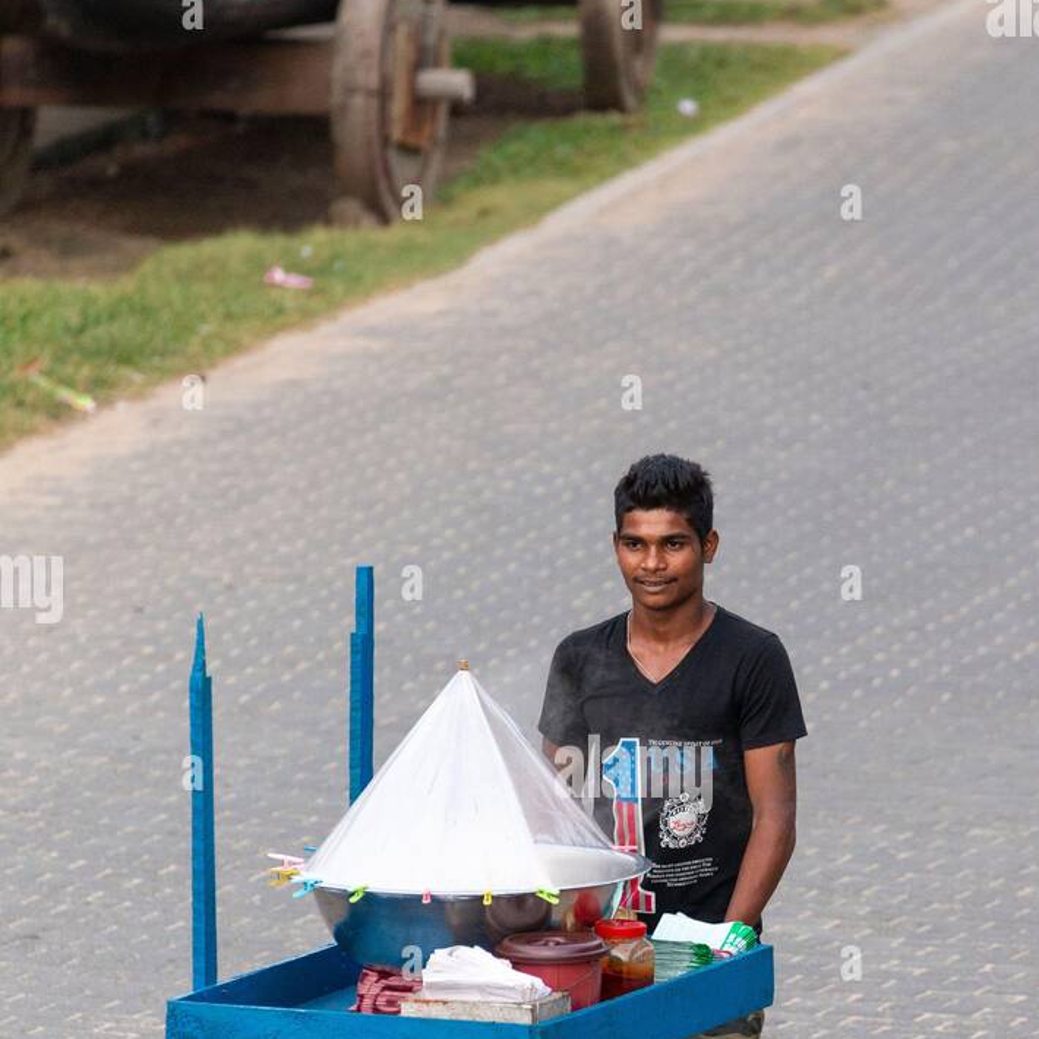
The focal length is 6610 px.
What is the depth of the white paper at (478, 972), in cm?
1089.8
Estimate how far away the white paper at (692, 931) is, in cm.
1196.9
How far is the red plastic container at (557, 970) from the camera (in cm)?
1108.6
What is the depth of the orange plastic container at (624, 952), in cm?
1144.5
